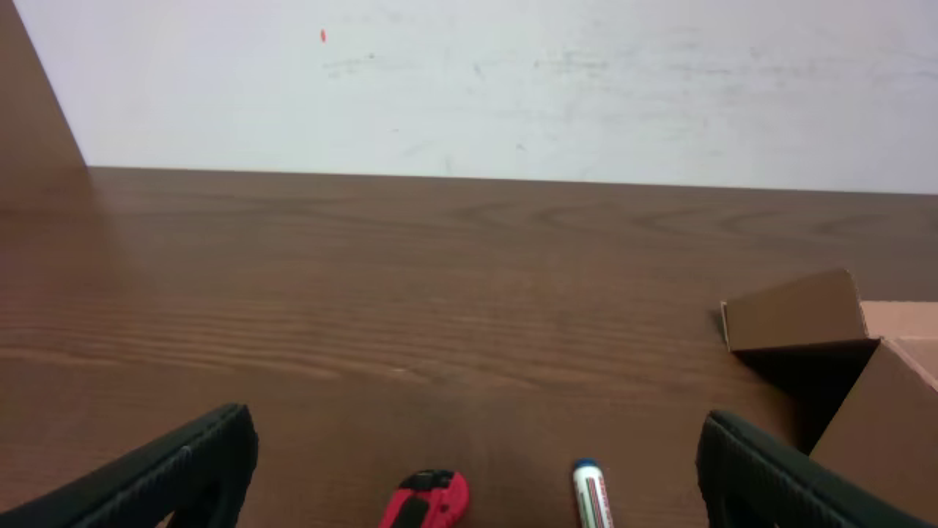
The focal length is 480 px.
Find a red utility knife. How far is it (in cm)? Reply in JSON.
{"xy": [428, 505], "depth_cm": 24.0}
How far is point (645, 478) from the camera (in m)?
0.265
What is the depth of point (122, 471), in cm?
6.6
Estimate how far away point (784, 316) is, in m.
0.290
